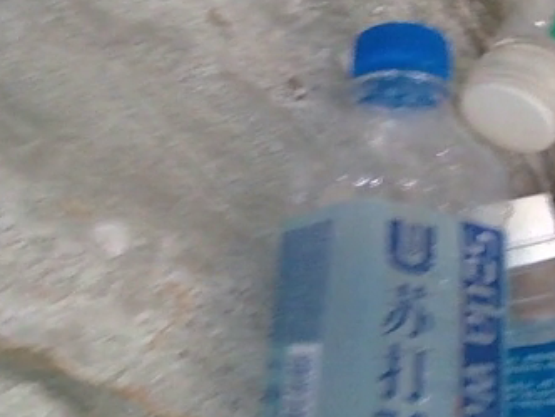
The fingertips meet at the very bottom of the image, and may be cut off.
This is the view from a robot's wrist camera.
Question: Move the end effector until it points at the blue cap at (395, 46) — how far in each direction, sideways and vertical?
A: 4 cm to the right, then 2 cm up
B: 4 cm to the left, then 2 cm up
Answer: A

